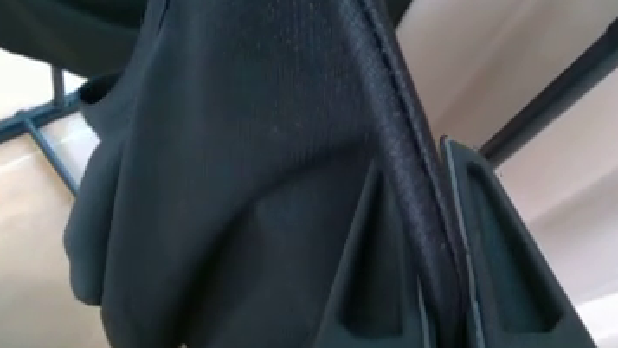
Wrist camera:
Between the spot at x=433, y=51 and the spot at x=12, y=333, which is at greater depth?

The spot at x=12, y=333.

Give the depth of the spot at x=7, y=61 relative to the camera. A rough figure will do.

137 cm.

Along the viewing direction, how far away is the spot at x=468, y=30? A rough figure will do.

68 cm.

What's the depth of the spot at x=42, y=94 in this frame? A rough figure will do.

136 cm.

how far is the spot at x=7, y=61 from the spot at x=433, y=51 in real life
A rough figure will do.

105 cm.

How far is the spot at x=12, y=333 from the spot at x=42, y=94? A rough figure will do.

54 cm.

